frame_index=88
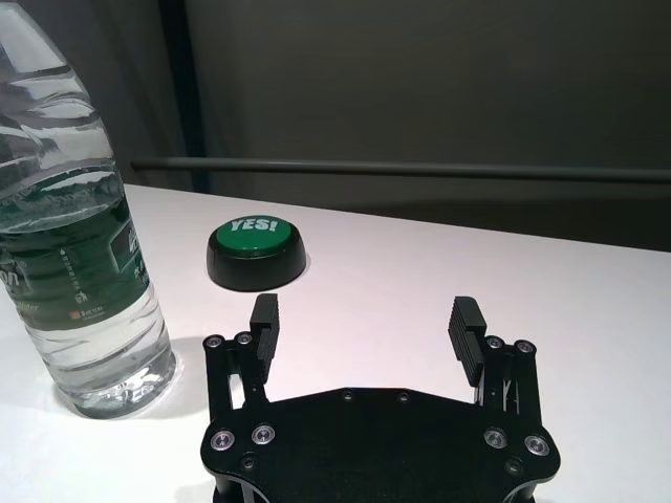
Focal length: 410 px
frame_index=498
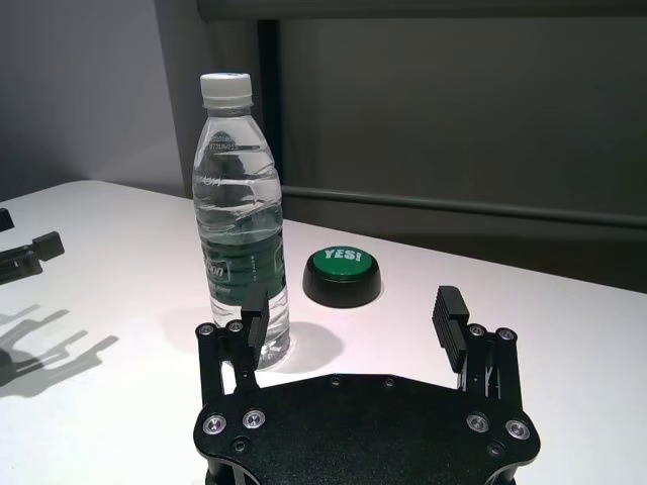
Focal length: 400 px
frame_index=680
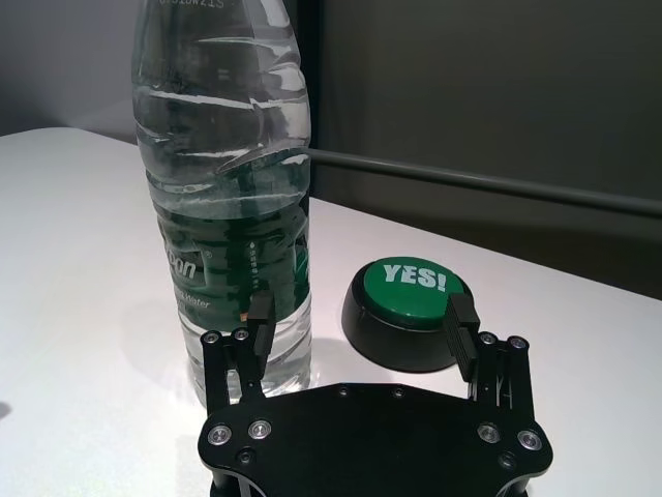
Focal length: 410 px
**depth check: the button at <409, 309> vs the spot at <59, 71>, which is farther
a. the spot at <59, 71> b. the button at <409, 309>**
a.

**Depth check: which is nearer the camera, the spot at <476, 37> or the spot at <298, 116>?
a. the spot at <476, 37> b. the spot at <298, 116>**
b.

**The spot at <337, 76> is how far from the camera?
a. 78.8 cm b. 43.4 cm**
a.

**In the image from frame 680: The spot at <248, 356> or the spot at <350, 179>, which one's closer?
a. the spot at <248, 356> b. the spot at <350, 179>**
a.

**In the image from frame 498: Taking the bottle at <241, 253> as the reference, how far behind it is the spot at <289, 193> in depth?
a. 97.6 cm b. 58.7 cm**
b.

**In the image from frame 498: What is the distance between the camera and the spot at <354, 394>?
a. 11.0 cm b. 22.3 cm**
a.

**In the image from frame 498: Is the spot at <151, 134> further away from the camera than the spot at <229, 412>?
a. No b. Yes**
b.

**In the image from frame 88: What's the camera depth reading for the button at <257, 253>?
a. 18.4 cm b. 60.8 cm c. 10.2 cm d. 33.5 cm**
d.

